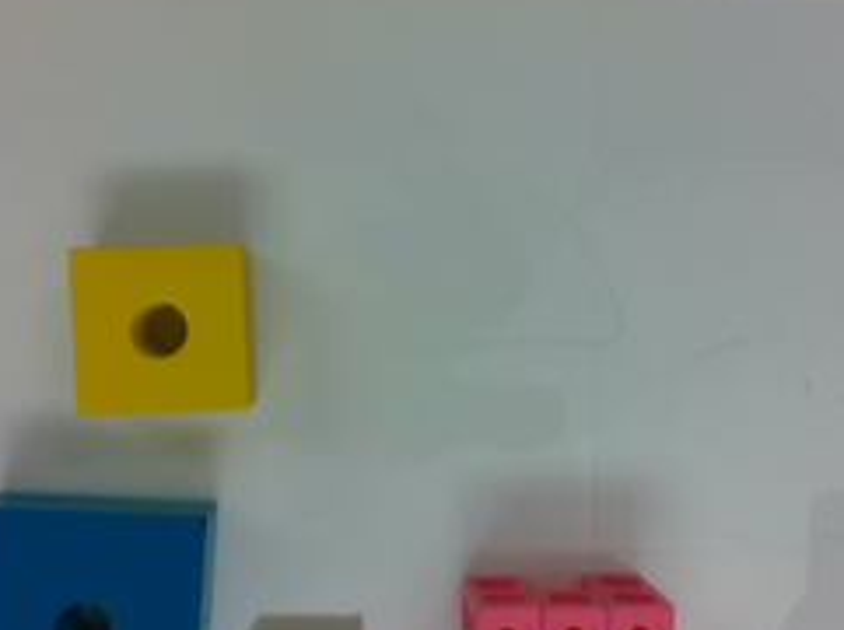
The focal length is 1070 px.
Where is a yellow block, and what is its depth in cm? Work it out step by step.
Position in the image: (159, 309)
Edge pixels: (76, 333), (251, 325)
Size in the image = √((251 − 76)² + (333 − 325)²) = 175 px
Real size ≈ 5.1 cm
Distance = focal length × real size ÷ size in the image = 1070 × 5.1 ÷ 175 = 31.2 cm
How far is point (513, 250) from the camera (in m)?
0.352
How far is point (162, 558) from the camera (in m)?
0.320
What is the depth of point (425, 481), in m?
0.352
